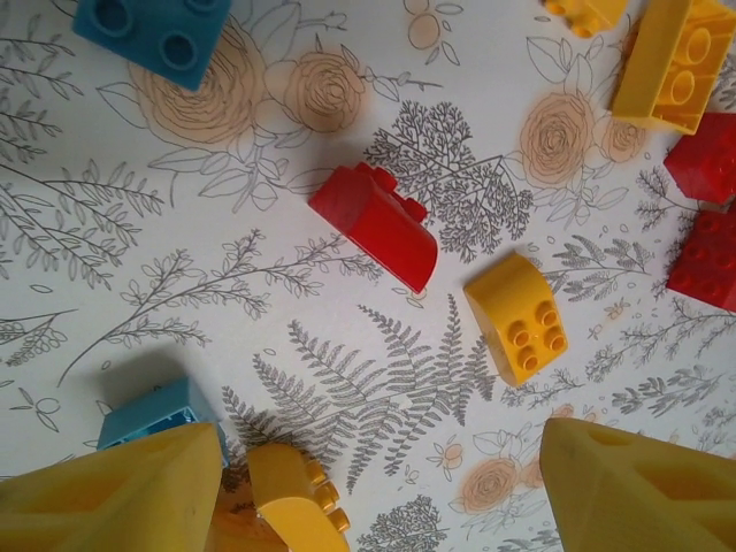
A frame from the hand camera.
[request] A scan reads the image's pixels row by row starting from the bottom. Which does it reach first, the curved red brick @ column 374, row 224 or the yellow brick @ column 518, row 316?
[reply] the yellow brick
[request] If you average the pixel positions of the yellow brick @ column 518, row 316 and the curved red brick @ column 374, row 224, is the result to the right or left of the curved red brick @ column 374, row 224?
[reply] right
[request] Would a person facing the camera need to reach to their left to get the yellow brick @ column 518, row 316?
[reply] yes
